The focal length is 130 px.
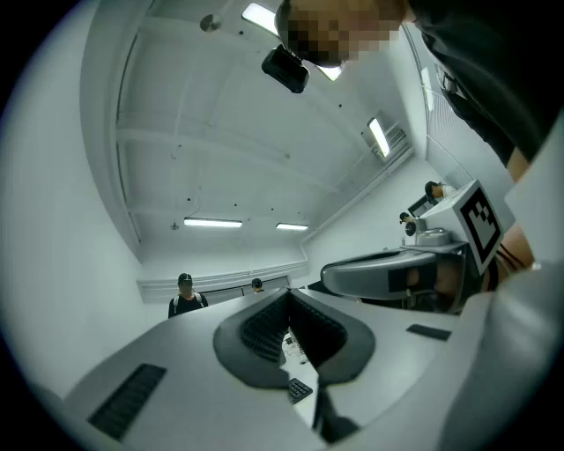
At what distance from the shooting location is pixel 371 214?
3.41 meters

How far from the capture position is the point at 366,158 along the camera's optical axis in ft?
10.68

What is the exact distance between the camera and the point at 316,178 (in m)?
3.44

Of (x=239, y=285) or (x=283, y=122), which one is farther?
(x=239, y=285)

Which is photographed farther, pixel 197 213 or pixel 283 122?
pixel 197 213

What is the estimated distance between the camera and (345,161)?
3.28 meters

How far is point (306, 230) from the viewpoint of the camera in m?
5.30

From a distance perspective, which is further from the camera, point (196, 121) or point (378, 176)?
point (378, 176)

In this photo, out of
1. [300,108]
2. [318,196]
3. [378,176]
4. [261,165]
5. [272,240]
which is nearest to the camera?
[300,108]

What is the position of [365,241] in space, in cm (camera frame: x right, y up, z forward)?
(234.6, -51.1, 346.8)

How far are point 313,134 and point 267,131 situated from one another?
3.183 feet

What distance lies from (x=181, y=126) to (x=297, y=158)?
7.465 ft

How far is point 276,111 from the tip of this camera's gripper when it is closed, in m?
2.56

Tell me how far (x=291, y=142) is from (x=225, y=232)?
3007 mm

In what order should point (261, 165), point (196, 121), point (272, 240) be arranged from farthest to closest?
point (272, 240) > point (261, 165) > point (196, 121)

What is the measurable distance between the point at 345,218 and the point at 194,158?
13.843 feet

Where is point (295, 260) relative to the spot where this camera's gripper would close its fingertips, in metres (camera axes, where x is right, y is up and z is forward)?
(0.442, -1.310, 4.776)

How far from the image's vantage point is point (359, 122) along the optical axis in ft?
7.87

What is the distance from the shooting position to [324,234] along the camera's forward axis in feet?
14.87

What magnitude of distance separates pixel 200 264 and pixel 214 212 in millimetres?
1433

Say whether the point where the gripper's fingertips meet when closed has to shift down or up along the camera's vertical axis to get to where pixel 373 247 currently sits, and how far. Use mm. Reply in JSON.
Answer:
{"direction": "down", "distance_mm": 612}

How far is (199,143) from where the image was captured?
1.64 metres

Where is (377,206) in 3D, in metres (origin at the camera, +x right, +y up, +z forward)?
(2.654, 0.497, 3.299)

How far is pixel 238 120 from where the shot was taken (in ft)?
5.65

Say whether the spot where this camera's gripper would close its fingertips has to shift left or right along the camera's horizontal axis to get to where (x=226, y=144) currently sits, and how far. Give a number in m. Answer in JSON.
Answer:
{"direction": "left", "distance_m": 0.980}

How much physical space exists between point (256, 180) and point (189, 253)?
8.535ft

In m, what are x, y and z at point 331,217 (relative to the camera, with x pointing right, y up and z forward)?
(1.553, 0.225, 4.152)
